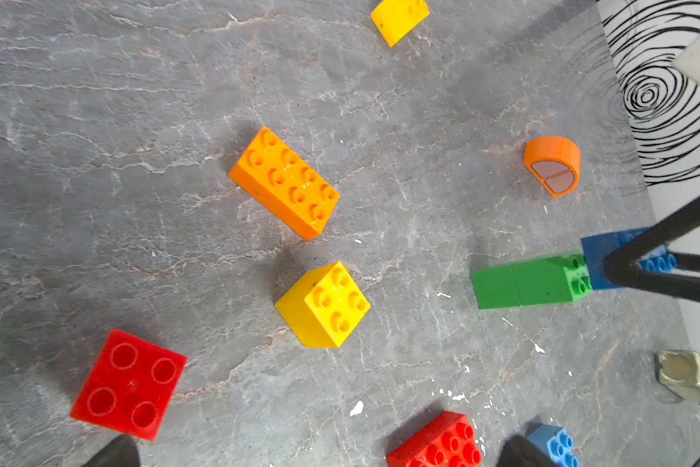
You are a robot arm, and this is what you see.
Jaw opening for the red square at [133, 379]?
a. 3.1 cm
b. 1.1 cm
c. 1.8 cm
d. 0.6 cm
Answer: a
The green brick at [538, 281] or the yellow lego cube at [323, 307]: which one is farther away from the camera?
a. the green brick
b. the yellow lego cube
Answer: a
